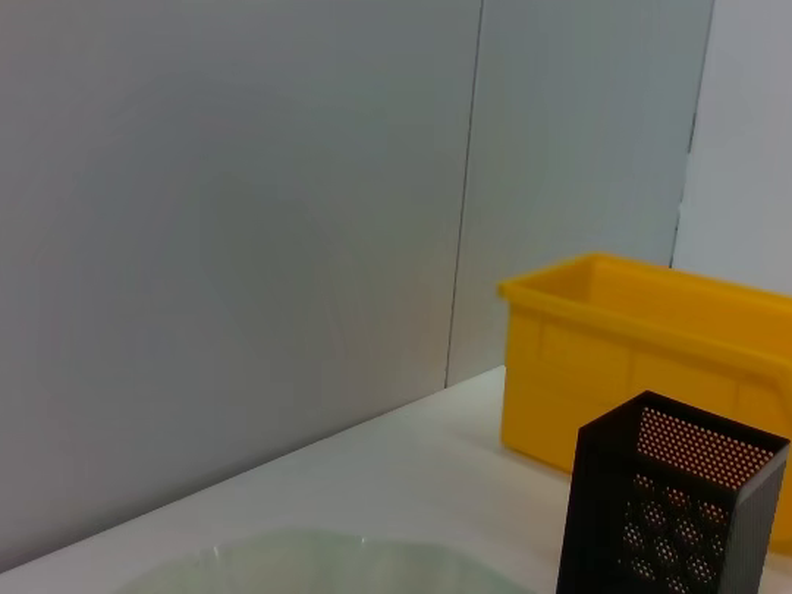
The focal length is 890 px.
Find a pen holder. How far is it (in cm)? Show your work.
Pixel: (666, 508)
Edges: (571, 488), (773, 516)
Apparent size = sqrt((773 - 571)^2 + (516 - 488)^2) = 204 px
Actual size ≈ 9.2 cm
Distance = focal length * actual size / apparent size = 890 * 9.2 / 204 = 40.1 cm
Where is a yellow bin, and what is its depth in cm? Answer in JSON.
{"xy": [651, 346], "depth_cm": 53.7}
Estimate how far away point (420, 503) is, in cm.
55.0
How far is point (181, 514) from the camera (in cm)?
52.4
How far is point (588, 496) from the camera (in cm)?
40.7
